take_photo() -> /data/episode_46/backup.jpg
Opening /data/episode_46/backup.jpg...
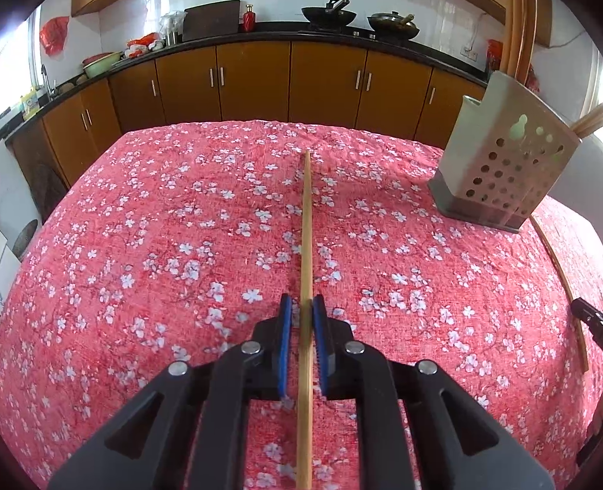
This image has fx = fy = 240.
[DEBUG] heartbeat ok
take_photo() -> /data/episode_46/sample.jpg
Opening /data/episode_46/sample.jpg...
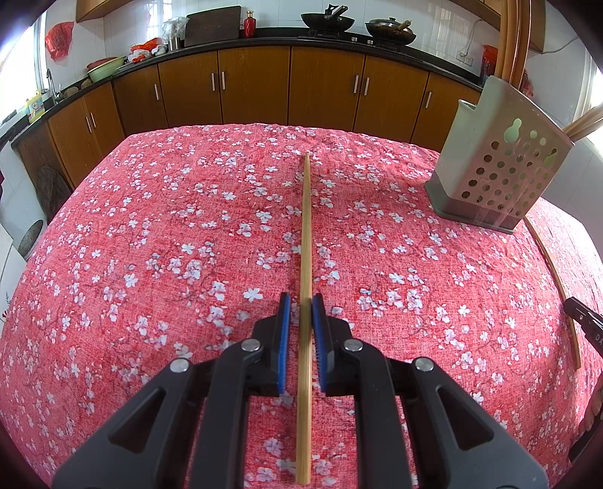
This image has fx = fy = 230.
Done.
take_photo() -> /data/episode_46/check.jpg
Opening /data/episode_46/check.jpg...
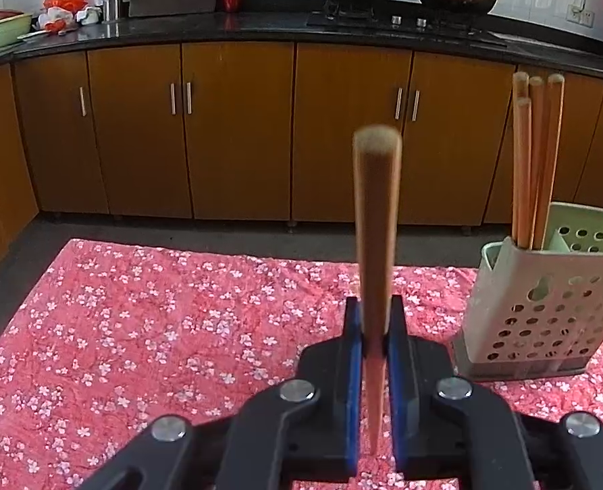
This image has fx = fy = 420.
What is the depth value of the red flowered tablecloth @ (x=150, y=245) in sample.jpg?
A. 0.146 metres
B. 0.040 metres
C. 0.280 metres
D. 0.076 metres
A
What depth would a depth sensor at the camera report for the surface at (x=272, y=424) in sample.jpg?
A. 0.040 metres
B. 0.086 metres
B
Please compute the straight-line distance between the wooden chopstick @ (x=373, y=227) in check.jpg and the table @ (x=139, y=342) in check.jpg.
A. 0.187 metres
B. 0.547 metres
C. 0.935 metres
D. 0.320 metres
D
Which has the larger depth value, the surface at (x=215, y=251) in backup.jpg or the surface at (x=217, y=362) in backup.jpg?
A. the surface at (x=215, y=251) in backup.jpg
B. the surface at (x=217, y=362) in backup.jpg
A
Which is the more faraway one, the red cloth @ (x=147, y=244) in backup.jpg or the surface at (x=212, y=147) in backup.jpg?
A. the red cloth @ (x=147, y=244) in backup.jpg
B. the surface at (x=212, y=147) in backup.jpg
B
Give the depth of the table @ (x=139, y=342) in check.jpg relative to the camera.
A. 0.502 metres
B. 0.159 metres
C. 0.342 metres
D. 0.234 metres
C
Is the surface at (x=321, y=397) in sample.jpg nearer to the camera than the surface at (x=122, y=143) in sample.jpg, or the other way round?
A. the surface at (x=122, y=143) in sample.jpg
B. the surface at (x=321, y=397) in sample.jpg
B
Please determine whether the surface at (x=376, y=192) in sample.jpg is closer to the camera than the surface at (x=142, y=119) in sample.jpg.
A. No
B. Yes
B
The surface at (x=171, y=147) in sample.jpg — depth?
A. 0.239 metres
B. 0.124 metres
A
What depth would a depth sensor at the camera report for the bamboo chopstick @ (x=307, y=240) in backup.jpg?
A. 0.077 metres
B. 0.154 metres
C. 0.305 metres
B
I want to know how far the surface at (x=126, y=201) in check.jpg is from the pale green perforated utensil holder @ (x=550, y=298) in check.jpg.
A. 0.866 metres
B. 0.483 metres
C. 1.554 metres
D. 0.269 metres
C
